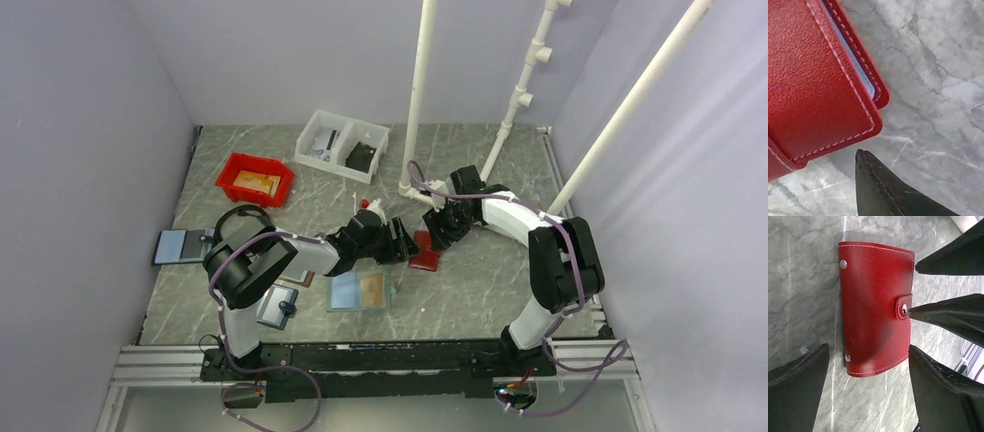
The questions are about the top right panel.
Please determine whether the surface at (x=830, y=131) is closer to the camera than the surface at (x=826, y=157). Yes
distance from the surface at (x=875, y=200) to the surface at (x=848, y=47)? Measure in inches. ~2.6 inches
What's the depth to the surface at (x=844, y=118)? Measure in inches. ~5.6 inches
Which is nearer in depth, the surface at (x=875, y=200) or the surface at (x=848, y=47)? The surface at (x=875, y=200)
What's the depth to the surface at (x=830, y=94)? Measure in inches. ~5.5 inches
Tell me the distance between the surface at (x=844, y=118) and the surface at (x=961, y=33). Measure in inches. ~2.1 inches
Is the surface at (x=961, y=33) less than 10 inches from the camera? Yes
What distance is there between the surface at (x=826, y=157) and the surface at (x=830, y=131)? Measure in inches. ~1.5 inches
